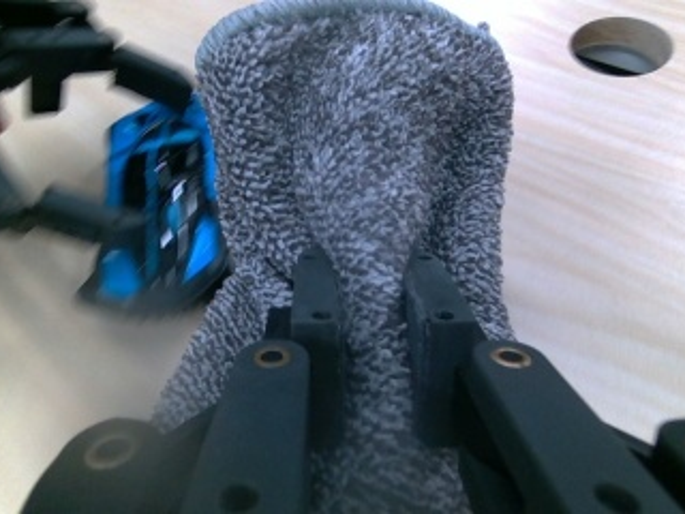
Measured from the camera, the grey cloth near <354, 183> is 98mm away.
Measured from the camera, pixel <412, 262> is 97mm away.
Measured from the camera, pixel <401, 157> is 99mm away.
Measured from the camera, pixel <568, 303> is 191mm away.
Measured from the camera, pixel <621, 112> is 233mm away.
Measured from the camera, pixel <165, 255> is 197mm away.
